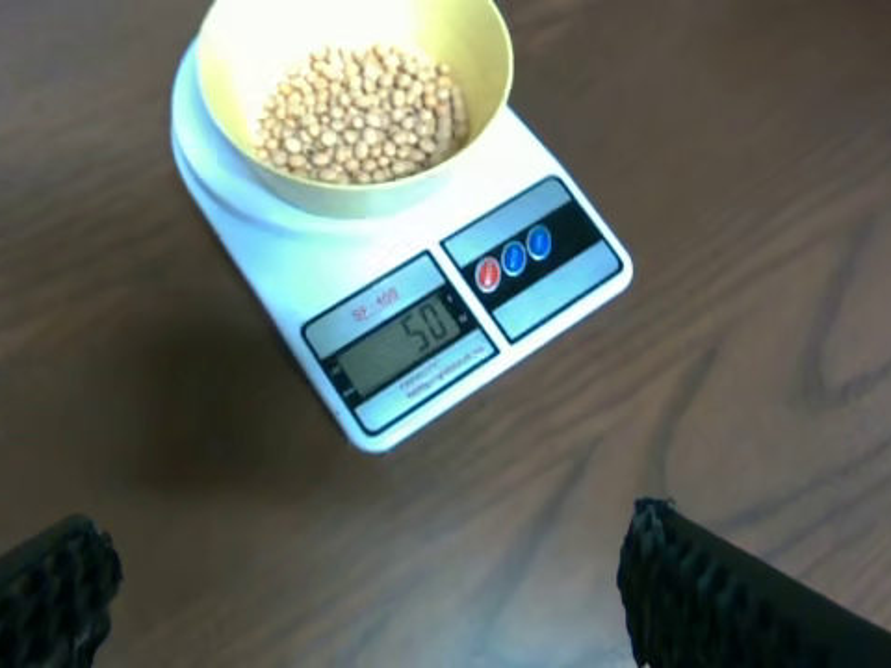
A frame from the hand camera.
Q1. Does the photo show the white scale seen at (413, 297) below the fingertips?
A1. No.

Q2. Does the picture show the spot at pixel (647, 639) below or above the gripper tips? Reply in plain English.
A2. In the picture, the spot at pixel (647, 639) is below the gripper tips.

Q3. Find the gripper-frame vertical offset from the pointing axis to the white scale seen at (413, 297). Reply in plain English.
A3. The gripper's vertical error to the white scale seen at (413, 297), expressed in its own frame, is 2.9cm down.

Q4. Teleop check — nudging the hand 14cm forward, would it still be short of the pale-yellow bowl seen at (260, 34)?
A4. yes

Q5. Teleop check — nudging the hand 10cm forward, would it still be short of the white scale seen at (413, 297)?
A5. yes

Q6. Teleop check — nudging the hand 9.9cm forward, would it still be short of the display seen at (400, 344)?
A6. yes

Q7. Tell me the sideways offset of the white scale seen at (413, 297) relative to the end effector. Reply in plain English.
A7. Best guess: 1.9cm right.

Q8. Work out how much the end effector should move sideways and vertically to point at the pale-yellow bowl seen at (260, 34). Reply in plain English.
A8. Needs 4.7cm left and 7.5cm up to point at the pale-yellow bowl seen at (260, 34).

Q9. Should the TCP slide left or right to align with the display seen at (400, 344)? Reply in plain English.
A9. Should be right.

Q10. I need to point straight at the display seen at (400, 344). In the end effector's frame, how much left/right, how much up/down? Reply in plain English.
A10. To center the display seen at (400, 344) on the tool axis, the gripper moves 1.3cm right and 4.5cm down.

